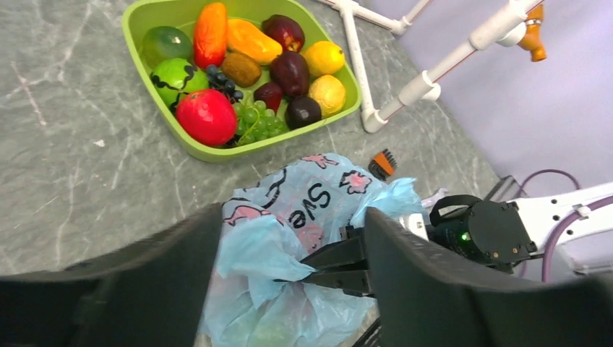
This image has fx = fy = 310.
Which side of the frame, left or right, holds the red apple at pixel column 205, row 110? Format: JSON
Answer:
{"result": "left"}
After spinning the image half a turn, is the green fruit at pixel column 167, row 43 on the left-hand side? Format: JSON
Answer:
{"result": "no"}
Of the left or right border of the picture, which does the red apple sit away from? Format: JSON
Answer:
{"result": "right"}
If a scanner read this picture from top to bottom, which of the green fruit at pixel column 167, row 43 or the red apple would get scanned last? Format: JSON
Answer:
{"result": "the red apple"}
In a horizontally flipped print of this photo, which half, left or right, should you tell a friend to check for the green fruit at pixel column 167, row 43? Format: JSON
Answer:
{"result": "right"}
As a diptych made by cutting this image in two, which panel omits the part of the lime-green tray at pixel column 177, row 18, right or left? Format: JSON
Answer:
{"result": "right"}
